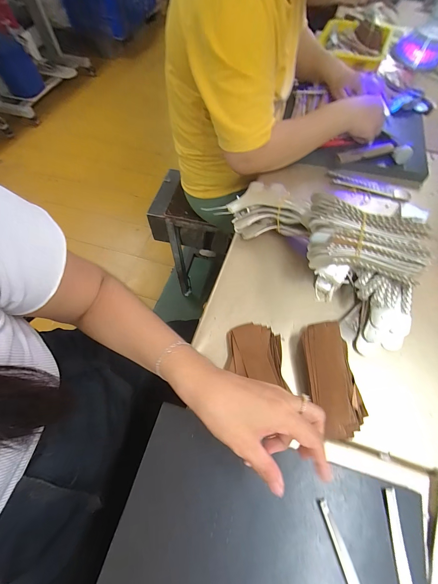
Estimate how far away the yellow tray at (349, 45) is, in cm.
78.5
